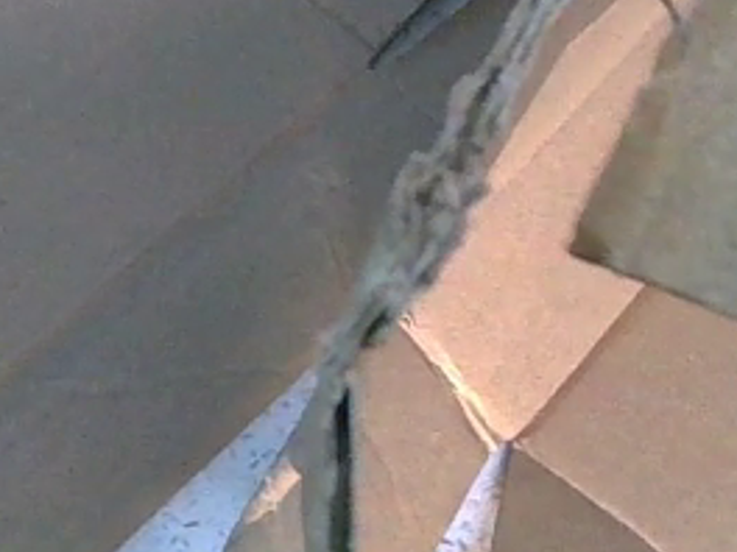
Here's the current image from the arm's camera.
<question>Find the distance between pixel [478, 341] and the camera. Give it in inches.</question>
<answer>9.0</answer>
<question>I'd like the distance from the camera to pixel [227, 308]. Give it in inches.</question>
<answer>10.2</answer>
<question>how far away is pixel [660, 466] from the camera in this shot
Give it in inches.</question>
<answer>9.6</answer>
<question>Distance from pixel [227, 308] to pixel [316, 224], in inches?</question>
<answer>1.2</answer>
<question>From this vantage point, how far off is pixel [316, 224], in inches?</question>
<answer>10.6</answer>
